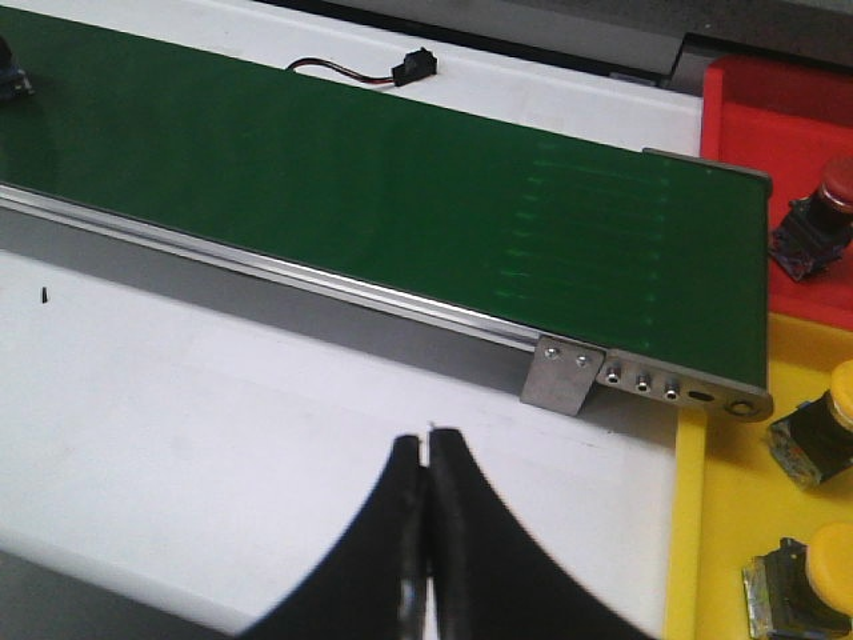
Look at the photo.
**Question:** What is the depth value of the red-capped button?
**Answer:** 15.4 inches

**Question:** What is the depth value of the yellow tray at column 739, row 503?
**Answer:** 13.8 inches

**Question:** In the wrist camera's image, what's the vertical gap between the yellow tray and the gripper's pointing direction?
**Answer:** Down by 5.9 inches

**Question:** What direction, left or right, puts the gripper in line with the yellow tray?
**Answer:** Right

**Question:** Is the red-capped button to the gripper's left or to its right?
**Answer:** Right

